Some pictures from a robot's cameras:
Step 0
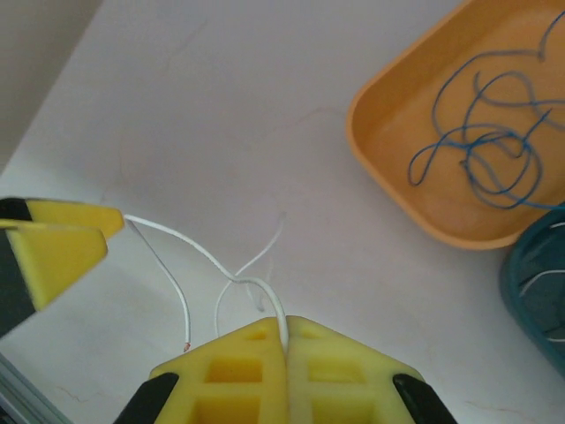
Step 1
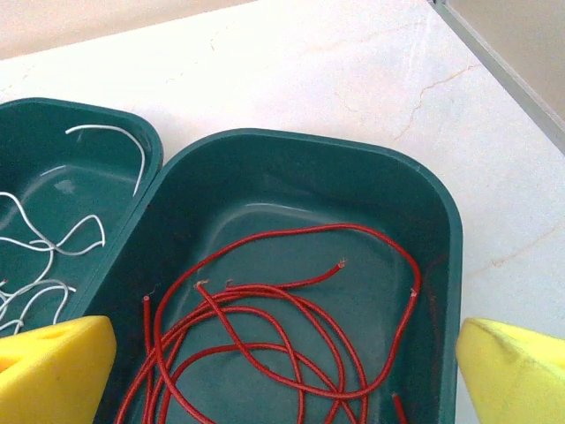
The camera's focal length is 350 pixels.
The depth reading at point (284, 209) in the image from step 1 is 24.7 centimeters.
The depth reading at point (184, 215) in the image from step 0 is 38.0 centimeters.
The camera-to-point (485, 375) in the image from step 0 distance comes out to 26.2 centimeters.
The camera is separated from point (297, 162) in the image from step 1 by 21.5 centimeters.
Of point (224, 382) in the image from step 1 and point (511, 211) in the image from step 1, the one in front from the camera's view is point (224, 382) in the image from step 1.
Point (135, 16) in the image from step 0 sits 48.8 centimeters from the camera.
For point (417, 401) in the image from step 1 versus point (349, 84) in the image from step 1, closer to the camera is point (417, 401) in the image from step 1.
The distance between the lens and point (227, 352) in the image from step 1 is 20.3 centimeters.
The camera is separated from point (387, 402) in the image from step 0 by 5.7 centimeters.
